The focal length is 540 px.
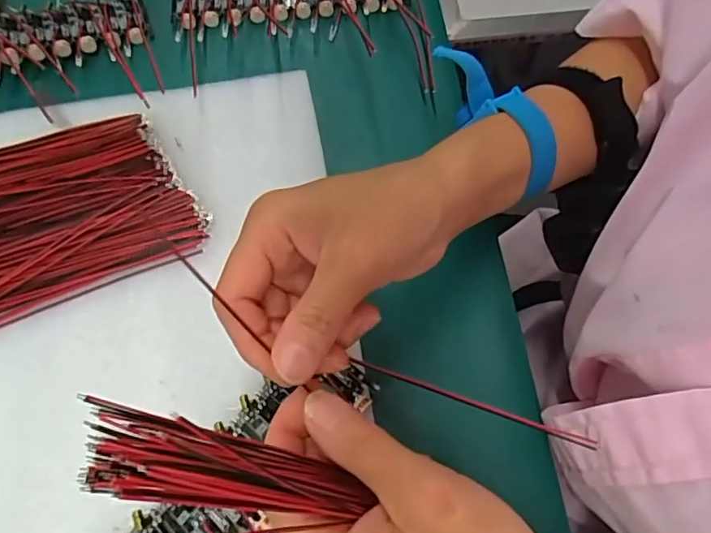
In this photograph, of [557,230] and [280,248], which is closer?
[280,248]

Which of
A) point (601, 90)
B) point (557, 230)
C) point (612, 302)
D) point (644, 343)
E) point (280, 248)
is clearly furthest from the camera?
point (557, 230)

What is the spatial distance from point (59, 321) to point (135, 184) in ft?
0.260

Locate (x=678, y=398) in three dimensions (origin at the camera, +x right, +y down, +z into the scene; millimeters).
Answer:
(115, 46, 205)

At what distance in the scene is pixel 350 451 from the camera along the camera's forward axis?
184 mm

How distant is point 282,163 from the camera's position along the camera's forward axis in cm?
31.4

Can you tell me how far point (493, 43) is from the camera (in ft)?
2.262

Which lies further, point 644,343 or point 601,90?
point 601,90

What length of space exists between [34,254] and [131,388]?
3.48 inches

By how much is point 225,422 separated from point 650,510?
170 millimetres

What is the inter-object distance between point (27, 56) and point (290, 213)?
26.3 centimetres

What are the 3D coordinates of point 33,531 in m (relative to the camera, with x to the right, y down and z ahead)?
(-0.138, 0.113, 0.233)

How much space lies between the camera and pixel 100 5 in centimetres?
35.7

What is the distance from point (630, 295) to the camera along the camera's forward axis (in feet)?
0.763

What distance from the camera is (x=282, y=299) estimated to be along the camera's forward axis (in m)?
0.211

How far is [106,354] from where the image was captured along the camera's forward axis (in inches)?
10.34

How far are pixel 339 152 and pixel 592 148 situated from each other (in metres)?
0.137

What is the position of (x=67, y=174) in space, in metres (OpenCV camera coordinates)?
(-0.155, -0.050, 0.281)

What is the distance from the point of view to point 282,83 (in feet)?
1.085

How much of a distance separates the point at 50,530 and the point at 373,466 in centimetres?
15.4

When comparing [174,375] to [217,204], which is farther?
[217,204]

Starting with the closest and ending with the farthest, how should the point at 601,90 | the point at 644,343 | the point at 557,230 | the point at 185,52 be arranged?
the point at 644,343 → the point at 601,90 → the point at 557,230 → the point at 185,52

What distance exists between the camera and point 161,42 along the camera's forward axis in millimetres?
350
